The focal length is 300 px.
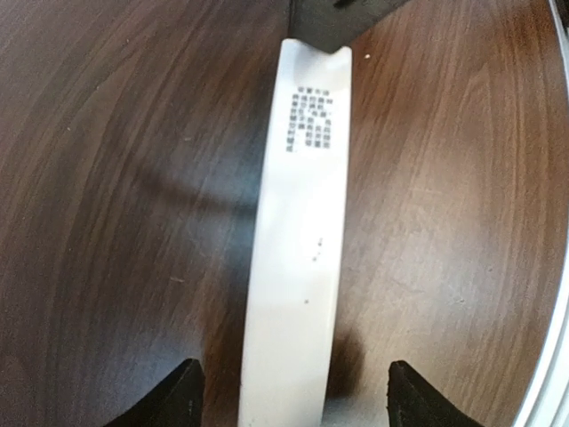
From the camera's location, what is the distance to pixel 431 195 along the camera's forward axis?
0.13 meters

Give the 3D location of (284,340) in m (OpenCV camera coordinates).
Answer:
(-0.002, 0.037, 0.089)

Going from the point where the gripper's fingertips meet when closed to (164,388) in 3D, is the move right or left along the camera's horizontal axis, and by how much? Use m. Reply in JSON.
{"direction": "left", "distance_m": 0.037}

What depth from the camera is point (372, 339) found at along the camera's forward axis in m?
0.12

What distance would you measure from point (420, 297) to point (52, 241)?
0.570 feet

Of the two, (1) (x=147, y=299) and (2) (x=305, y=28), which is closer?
(2) (x=305, y=28)

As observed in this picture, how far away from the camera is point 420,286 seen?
120mm

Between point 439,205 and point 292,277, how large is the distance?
0.08m

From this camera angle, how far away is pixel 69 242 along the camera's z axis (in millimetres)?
113

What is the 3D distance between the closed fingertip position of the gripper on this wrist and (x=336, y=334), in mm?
29

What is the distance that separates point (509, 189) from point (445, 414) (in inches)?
4.89

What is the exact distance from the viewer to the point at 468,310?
119 mm

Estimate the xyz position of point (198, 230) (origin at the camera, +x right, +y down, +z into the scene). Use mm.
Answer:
(-38, 3, 118)

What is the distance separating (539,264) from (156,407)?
18.3 centimetres

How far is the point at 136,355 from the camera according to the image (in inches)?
4.27

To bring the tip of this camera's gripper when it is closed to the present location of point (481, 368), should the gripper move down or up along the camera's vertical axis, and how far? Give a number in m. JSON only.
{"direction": "down", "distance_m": 0.019}

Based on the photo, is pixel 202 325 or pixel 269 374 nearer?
pixel 269 374

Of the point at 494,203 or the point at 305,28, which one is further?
the point at 494,203

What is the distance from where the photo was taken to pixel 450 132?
131 mm

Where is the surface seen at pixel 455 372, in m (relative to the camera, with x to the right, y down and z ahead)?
(0.077, 0.070, 0.114)

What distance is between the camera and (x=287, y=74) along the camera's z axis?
10.2 centimetres

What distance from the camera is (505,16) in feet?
0.50

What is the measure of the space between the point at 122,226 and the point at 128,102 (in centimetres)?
6.2

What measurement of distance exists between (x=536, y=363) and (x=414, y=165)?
13.4 centimetres

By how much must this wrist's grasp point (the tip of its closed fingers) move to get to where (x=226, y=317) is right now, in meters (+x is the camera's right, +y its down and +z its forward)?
(-0.027, -0.015, 0.020)
